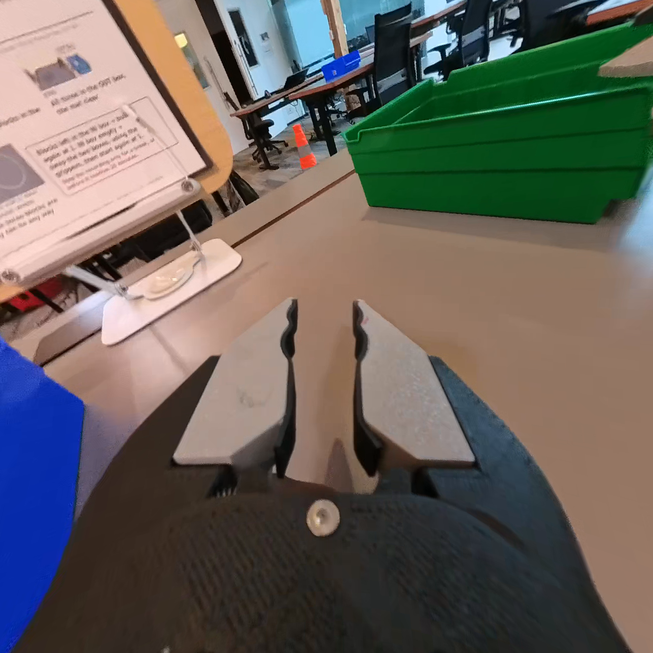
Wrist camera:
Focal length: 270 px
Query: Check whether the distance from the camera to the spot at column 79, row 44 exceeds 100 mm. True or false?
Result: True
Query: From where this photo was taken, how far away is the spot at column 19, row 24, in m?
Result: I'd estimate 0.238 m.
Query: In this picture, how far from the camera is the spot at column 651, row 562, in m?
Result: Estimated at 0.110 m.
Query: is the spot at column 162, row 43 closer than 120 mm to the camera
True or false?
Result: False
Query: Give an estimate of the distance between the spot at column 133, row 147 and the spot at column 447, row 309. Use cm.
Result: They're about 35.9 cm apart.
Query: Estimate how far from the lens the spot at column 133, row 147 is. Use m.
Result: About 0.291 m from the camera.
